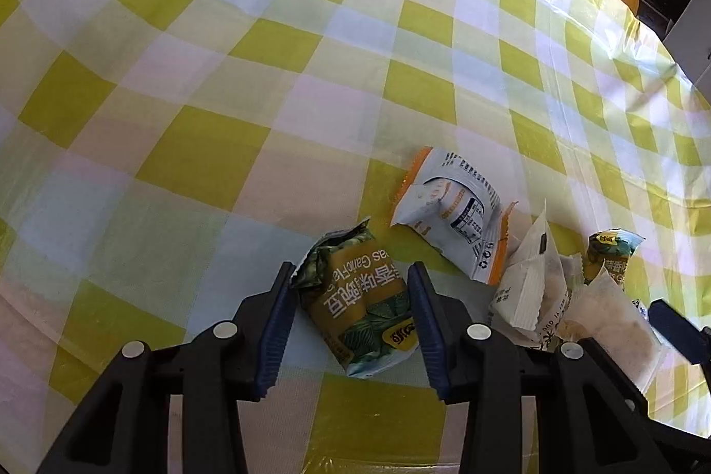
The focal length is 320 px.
The real width of the green-and-gold pea packet at (361, 304) is roughly 1.4 in.
Given the white-and-orange packet at (454, 211) and the green-and-gold pea packet at (361, 304), the farther one from the lens is the white-and-orange packet.
The camera is separated from the checked tablecloth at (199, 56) by 7.2 in.
